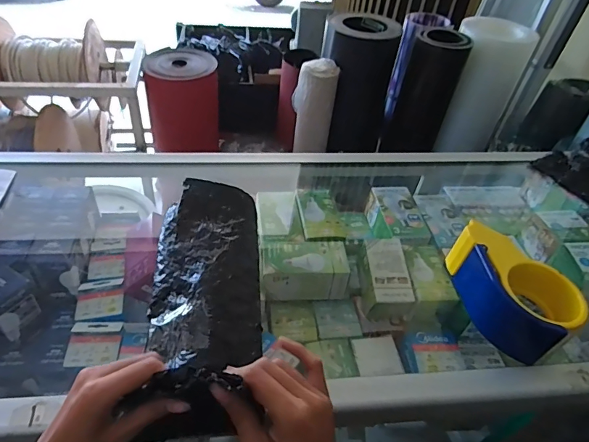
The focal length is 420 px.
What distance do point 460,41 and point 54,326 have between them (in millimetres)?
1368

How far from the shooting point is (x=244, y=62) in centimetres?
178.1

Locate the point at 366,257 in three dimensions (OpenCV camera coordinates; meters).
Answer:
(0.101, 0.052, 0.597)

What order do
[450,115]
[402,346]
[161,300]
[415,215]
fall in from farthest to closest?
[450,115] > [415,215] > [402,346] > [161,300]

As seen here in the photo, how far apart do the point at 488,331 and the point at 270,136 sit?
4.795ft

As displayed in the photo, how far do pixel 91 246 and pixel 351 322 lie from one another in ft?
1.327

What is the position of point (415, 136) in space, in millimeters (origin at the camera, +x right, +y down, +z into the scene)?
(429, -298, 1526)

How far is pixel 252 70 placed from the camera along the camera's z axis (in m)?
1.736

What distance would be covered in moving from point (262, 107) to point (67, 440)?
5.309 feet

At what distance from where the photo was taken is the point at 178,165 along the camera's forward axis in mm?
664

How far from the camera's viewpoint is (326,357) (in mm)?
544

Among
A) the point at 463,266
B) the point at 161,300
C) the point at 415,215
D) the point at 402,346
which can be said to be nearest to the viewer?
the point at 161,300

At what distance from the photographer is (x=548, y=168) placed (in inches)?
27.49

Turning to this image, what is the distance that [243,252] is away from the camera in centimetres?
41.4

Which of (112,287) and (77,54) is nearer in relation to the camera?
(112,287)

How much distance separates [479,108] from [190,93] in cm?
106.1

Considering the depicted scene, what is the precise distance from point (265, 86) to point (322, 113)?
0.427 meters

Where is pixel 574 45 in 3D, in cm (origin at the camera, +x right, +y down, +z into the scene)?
(116.7, -73.2, 184.6)

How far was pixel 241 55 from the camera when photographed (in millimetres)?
1820

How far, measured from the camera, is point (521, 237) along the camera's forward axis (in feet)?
2.178

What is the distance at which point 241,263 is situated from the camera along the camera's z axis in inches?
15.88

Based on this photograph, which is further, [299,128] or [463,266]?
[299,128]

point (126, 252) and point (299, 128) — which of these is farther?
point (299, 128)
